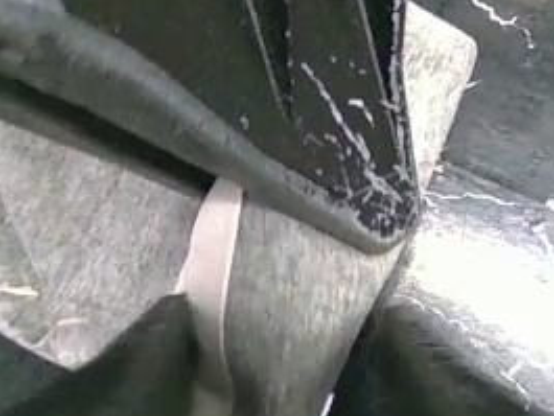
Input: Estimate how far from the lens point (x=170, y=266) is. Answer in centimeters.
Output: 17.9 cm
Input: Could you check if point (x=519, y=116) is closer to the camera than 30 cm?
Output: yes
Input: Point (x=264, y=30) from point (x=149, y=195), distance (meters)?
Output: 0.082 m
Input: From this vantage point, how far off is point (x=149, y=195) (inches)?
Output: 7.2 in
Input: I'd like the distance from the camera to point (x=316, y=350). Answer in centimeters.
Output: 13.3 cm
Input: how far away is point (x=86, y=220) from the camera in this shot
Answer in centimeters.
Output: 18.4 cm
